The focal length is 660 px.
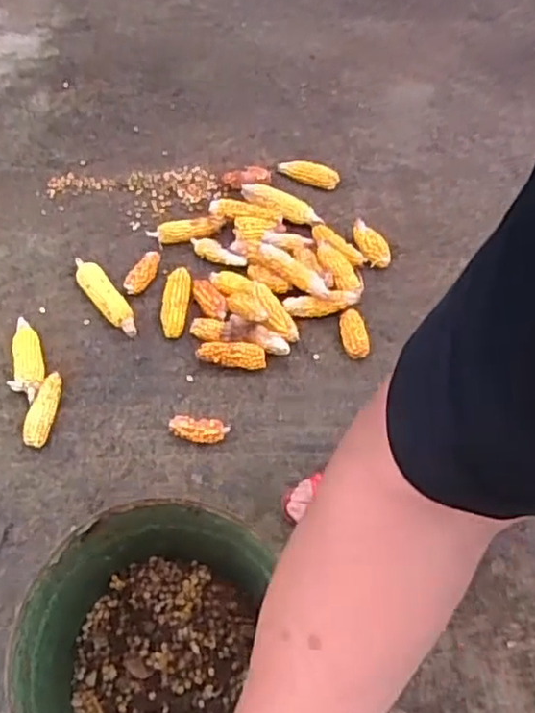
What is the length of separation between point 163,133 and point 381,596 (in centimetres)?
125.8

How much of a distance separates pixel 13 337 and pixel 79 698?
0.561 meters

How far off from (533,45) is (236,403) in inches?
44.58

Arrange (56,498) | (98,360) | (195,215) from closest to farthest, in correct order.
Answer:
(56,498) < (98,360) < (195,215)

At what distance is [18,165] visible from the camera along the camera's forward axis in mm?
1295

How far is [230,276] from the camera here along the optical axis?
1211 mm

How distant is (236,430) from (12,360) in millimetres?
399

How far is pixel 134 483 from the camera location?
3.437 feet

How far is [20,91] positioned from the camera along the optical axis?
1369 mm

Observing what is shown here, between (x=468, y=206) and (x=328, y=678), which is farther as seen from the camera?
(x=468, y=206)

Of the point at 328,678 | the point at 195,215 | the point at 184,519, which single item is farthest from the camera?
the point at 195,215

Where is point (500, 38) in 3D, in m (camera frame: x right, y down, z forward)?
(0.545, -0.750, 1.570)

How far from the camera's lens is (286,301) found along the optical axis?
119.5 cm

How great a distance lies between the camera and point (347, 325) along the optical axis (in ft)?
3.912

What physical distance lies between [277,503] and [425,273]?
52.7cm

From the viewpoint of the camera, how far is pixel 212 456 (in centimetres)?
108.6

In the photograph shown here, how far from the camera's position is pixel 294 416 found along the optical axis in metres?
1.137

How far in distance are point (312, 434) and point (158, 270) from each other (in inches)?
16.47

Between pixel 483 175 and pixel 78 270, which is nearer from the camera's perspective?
pixel 78 270

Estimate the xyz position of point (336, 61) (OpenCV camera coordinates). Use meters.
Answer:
(0.158, -0.681, 1.496)

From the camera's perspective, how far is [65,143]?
133.2 cm

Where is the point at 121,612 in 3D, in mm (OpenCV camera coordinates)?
(-190, 326, 870)

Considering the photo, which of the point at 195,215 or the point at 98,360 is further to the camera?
the point at 195,215
